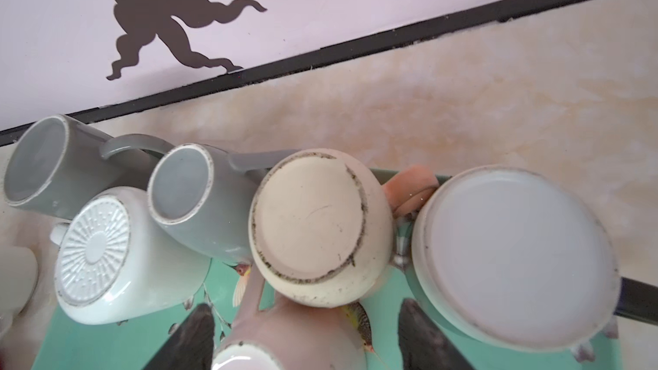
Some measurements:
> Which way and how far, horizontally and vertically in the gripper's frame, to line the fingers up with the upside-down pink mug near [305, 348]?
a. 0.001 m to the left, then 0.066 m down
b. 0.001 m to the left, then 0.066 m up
a
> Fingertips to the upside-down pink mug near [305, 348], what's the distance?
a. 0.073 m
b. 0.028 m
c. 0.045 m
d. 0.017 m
a
